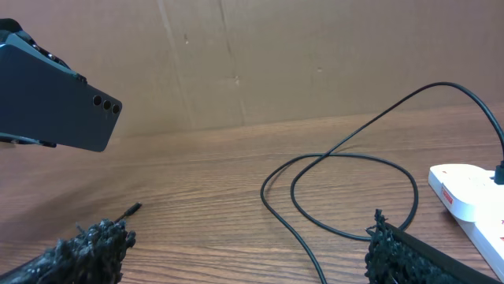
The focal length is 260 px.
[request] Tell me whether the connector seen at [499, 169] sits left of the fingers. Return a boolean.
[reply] false
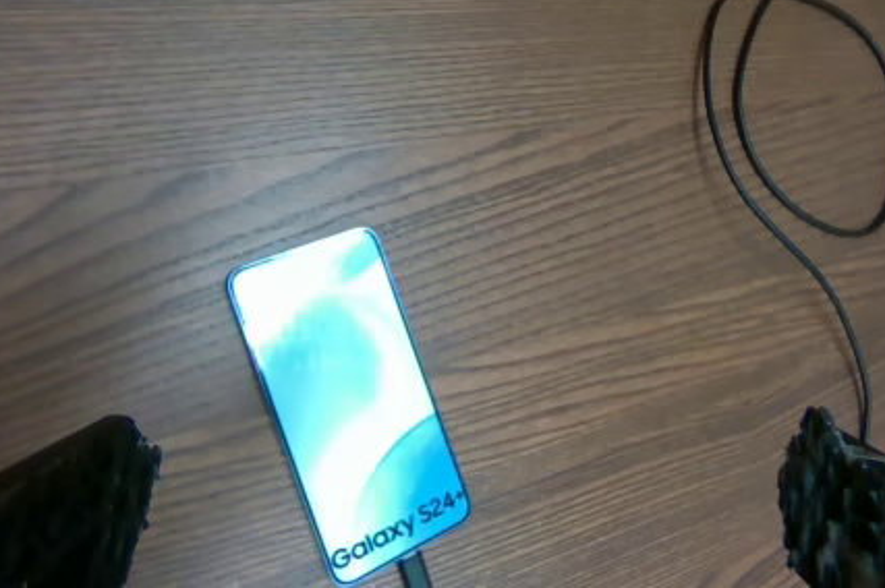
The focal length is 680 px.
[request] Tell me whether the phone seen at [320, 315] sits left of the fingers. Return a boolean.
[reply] true
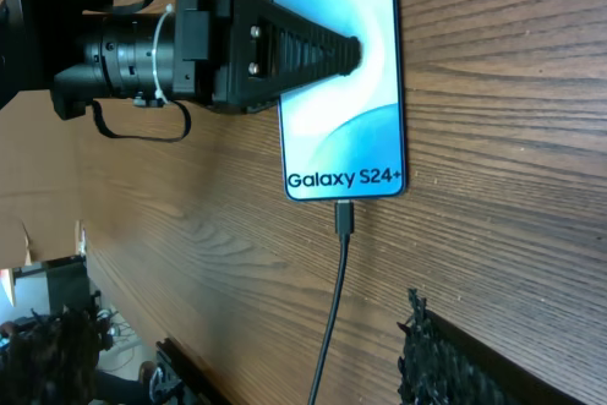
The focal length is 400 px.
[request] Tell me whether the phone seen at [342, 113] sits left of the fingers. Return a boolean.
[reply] false
